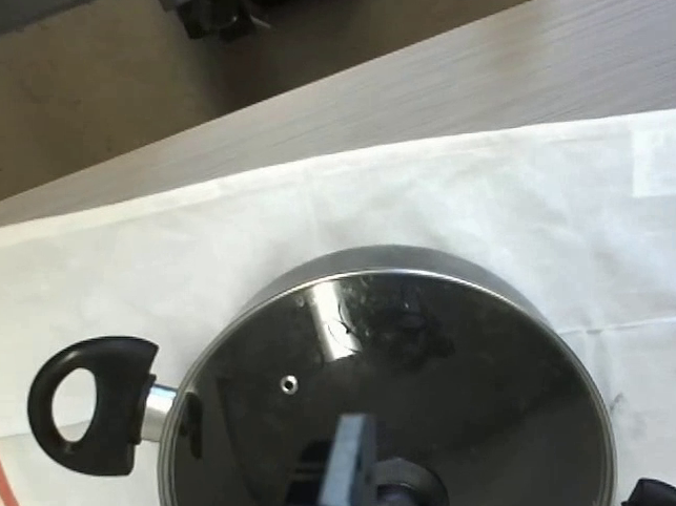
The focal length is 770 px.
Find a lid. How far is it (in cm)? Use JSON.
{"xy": [401, 345], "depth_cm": 38.9}
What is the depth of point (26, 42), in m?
1.289
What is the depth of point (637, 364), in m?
0.523
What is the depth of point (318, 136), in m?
0.465
